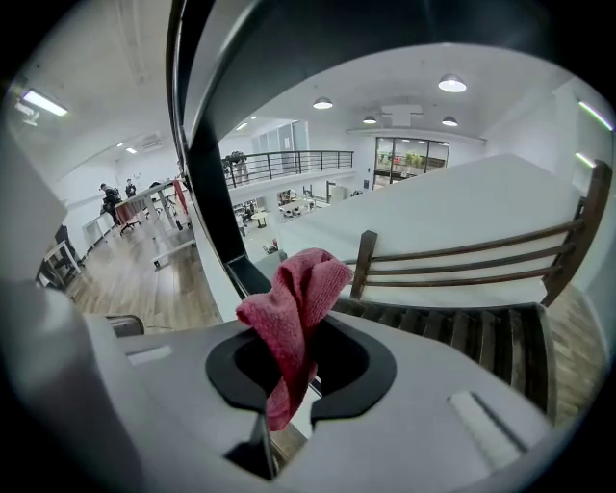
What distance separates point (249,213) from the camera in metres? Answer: Roughly 7.68 metres.
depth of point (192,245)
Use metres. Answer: Roughly 1.37 metres.
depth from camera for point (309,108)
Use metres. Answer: Roughly 3.77 metres.
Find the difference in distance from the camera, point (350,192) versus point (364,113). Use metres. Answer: Roughly 2.84 metres.
